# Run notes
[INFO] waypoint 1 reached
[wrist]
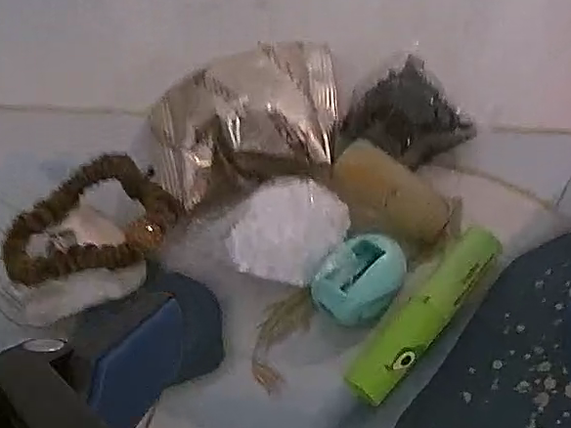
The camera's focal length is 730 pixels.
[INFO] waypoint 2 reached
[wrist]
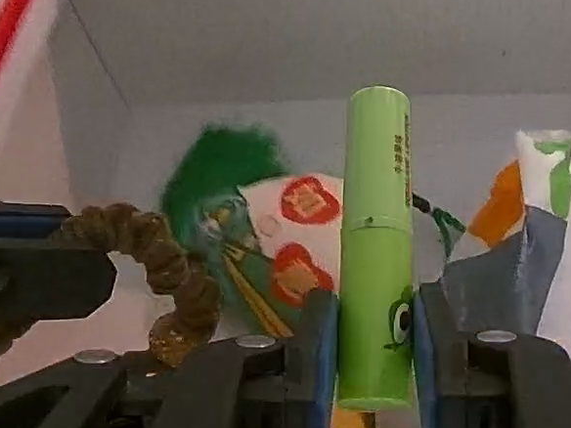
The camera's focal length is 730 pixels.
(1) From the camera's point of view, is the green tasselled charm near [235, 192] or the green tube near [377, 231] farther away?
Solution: green tasselled charm
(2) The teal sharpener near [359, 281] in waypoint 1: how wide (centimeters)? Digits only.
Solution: 3.0
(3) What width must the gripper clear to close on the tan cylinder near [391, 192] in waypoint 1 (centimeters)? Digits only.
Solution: 2.7
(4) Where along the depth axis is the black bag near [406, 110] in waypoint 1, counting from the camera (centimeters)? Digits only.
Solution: 32.1
